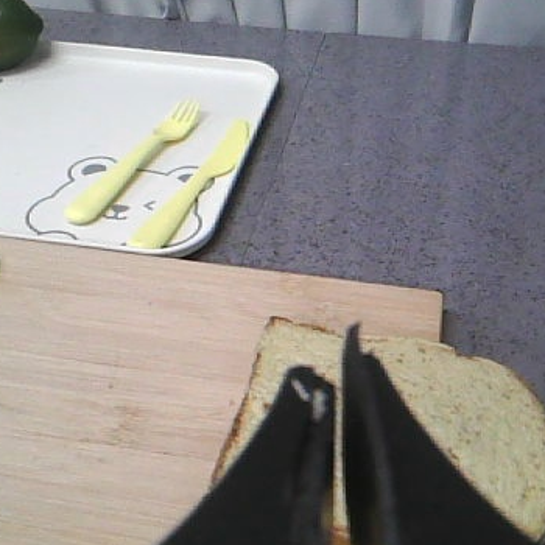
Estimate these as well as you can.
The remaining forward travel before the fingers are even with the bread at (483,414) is 20 cm.
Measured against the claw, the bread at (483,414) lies right.
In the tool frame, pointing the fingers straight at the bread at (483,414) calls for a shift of 7 cm right and 14 cm down.
